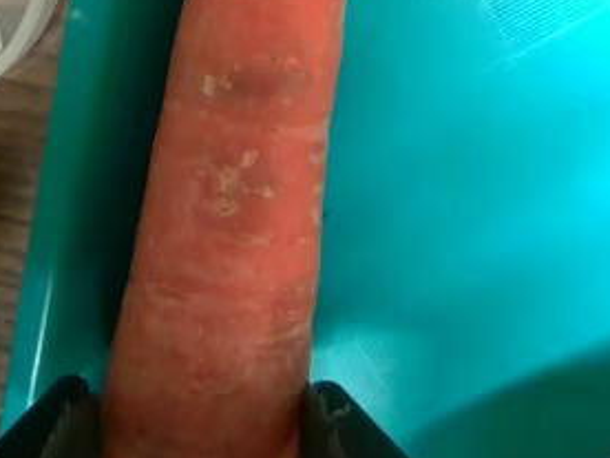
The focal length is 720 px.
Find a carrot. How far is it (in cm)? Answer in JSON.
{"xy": [211, 355], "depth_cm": 8.1}
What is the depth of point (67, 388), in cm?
8.8
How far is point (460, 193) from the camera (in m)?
0.10
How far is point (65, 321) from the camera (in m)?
0.10
